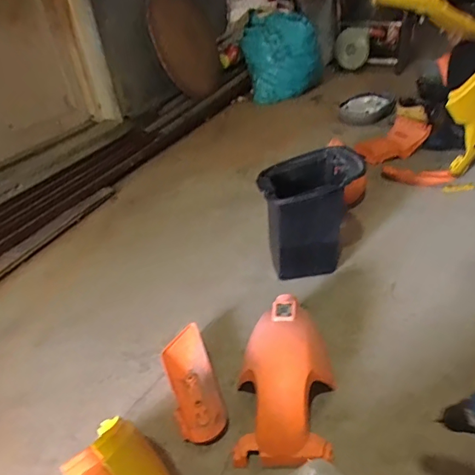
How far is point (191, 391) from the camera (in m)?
1.033
